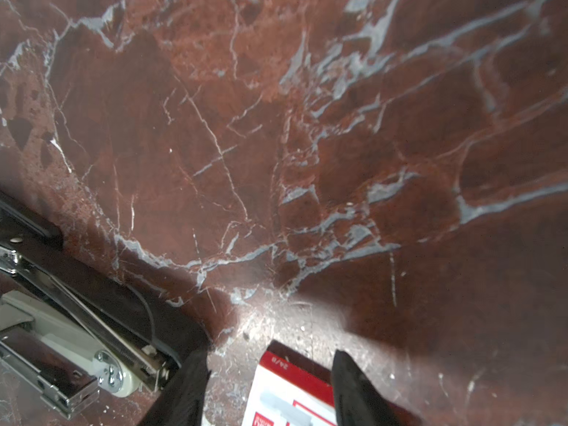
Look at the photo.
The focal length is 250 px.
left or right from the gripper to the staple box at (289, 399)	right
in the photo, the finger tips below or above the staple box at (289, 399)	above
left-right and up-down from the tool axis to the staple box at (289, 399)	12 millimeters to the right, 32 millimeters down
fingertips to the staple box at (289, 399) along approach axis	5 millimeters
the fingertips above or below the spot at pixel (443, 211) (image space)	below
